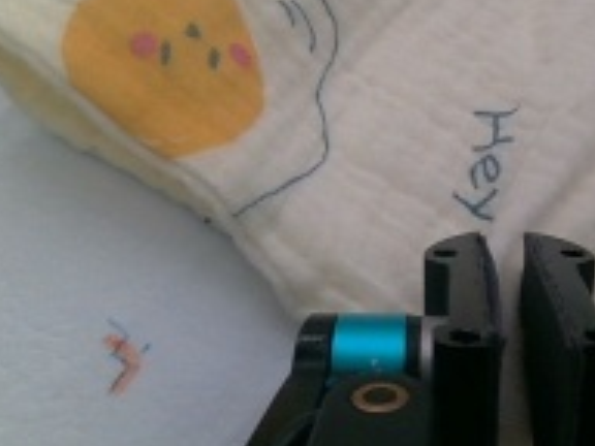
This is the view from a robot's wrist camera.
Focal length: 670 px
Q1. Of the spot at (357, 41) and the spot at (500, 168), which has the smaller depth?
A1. spot at (500, 168)

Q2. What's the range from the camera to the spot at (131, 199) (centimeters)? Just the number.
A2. 13.8

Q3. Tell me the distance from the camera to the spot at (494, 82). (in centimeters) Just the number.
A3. 12.3

